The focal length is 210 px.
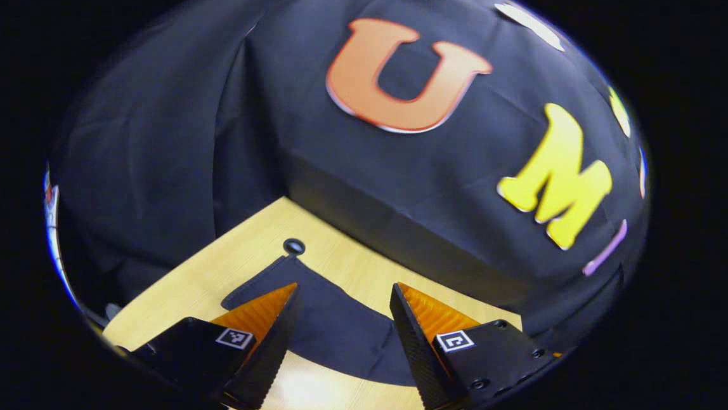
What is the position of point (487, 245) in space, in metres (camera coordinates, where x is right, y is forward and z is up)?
(0.297, 0.411, -0.107)

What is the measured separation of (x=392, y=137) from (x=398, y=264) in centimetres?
39.3

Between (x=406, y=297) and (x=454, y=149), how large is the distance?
33.1 cm

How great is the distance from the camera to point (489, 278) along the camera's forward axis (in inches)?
18.56

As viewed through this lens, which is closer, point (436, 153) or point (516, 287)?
point (436, 153)

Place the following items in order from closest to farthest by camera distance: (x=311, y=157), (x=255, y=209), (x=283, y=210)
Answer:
(x=311, y=157) → (x=283, y=210) → (x=255, y=209)

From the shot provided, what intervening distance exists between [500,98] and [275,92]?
481 mm

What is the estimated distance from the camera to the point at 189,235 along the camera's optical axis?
53.4cm

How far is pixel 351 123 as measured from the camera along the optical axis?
1.246 feet

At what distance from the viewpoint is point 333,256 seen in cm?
47.9

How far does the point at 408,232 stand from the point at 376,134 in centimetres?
26.1

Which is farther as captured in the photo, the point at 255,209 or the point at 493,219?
the point at 255,209

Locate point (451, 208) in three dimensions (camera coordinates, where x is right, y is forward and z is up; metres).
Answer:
(0.185, 0.402, -0.008)

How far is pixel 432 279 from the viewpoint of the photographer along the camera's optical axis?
553mm

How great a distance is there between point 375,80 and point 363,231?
41.0 centimetres

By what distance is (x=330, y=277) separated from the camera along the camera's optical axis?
0.42 m

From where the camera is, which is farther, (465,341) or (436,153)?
(436,153)

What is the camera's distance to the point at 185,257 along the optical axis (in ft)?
1.84

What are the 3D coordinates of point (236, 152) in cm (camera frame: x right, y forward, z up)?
(-37.4, 49.8, 18.1)

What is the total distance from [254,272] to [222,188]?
0.39 metres

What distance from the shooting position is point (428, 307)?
10.6 cm

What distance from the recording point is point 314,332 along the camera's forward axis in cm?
28.6

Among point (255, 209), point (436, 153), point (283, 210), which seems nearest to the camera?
point (436, 153)
